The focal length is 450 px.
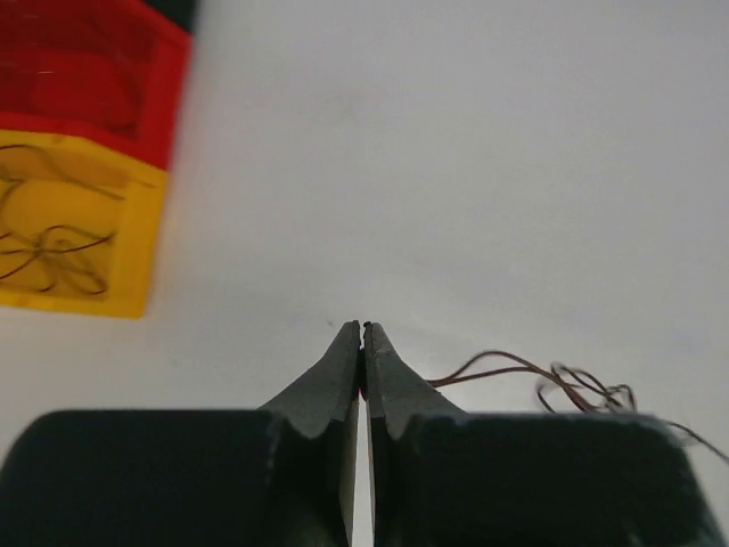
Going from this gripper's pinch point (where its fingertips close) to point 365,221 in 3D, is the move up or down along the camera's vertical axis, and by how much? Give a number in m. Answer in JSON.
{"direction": "up", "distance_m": 0.068}

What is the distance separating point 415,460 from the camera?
3.2cm

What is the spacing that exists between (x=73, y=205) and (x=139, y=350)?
0.135 meters

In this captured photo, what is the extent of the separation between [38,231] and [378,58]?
332 mm

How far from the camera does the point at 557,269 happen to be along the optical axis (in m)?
0.390

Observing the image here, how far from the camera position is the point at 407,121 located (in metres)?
0.404

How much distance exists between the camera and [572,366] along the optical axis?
1.239 feet

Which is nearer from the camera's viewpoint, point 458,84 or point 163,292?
point 163,292

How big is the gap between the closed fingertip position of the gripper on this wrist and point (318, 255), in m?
0.239

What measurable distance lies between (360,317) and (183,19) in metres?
0.292

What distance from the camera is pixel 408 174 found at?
396mm

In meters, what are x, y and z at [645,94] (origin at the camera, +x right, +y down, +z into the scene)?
(0.263, -0.177, 0.419)

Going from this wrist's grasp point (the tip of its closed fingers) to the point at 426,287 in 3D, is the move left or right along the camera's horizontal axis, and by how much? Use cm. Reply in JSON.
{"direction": "right", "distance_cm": 5.2}

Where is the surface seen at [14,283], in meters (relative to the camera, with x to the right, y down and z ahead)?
(-0.291, 0.002, 0.363)

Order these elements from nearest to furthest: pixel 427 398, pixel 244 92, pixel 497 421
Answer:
1. pixel 497 421
2. pixel 427 398
3. pixel 244 92

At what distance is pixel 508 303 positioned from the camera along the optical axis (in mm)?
383

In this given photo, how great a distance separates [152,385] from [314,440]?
0.368 m

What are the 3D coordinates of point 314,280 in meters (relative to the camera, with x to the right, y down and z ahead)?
(-0.045, 0.000, 0.378)

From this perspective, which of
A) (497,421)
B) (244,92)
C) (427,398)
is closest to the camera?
(497,421)

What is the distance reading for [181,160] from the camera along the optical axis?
38.9cm

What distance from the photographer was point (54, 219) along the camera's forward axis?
37.1 cm

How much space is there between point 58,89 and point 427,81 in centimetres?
32.4

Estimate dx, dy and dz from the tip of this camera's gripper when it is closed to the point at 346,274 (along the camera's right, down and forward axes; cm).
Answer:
(-1.6, -2.3, 23.1)

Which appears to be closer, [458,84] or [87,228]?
[87,228]

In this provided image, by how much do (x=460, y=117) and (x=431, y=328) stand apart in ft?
0.636

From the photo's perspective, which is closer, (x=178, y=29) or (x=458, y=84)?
(x=178, y=29)

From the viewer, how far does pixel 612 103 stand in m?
0.416
